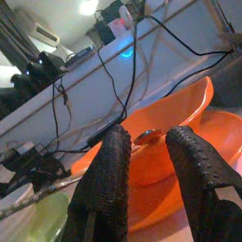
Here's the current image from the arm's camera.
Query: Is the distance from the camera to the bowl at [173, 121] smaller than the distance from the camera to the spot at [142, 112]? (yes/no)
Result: yes
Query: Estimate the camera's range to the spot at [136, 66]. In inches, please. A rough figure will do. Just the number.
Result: 24
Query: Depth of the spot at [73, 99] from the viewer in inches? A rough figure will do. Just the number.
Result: 25
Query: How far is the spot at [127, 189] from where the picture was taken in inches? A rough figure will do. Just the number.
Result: 3
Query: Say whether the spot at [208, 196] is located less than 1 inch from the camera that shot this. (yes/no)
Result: no
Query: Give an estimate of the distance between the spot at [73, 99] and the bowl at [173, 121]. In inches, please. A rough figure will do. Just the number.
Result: 17
